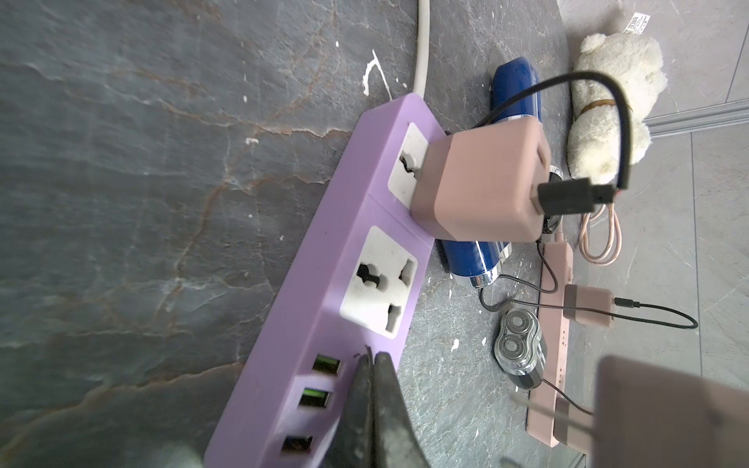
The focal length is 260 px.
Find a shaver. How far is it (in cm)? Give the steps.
Location: (519, 345)
Endpoints: (494, 342), (546, 350)
Size in pixels = √((546 − 494)² + (350 − 342)²) = 53 px
True size ≈ 5.1 cm
Distance = focal length × true size / size in pixels = 260 × 5.1 / 53 = 25.0 cm
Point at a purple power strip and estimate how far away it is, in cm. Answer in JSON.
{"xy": [305, 332], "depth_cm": 8.5}
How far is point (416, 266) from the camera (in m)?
0.116
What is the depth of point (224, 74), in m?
0.094
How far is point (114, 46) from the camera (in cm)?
7.5
